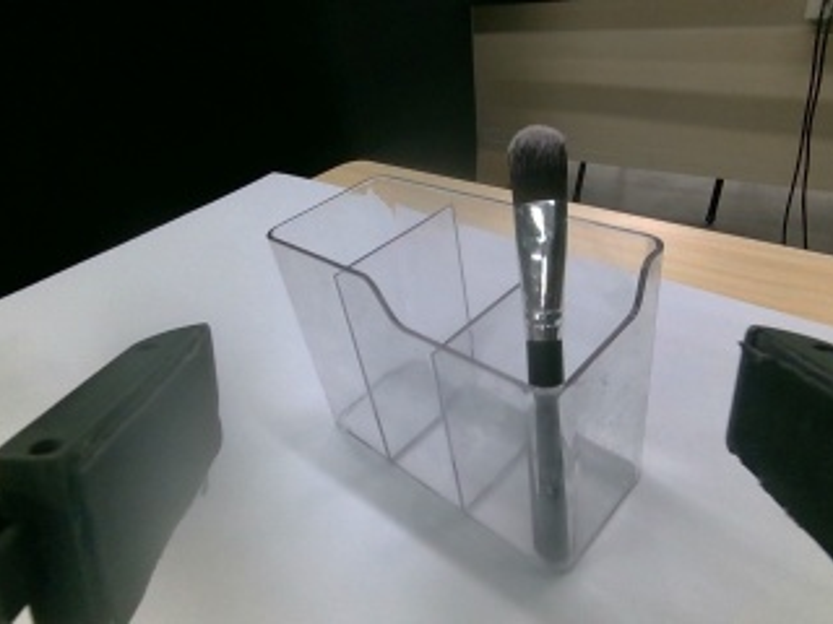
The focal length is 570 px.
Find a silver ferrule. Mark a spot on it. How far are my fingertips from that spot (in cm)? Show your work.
Where the fingertips would meet: pixel (465, 343), depth ≈ 11.2 cm
Silver ferrule: pixel (537, 214), depth ≈ 18.0 cm
Forward = object depth - fingertip depth = 18.0 - 11.2 = 6.8 cm
Right of the fingertips ≈ 2.8 cm
Down from the fingertips ≈ -3.7 cm
Straight-line distance = √(forward² + right² + down²) = √(6.8² + 2.8² + (-3.7)²) = 8.2 cm
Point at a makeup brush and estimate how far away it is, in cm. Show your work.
Pixel: (537, 149)
Opposite edges: (537, 126), (540, 555)
Size in pixels = √((540 - 537)² + (555 - 126)²) = 429 px
Actual size ≈ 14.0 cm
Depth = focal length × actual size / size in pixels = 570 × 14.0 / 429 = 18.6 cm
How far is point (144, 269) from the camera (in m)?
0.440
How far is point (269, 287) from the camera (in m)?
0.383
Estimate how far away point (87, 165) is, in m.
0.700
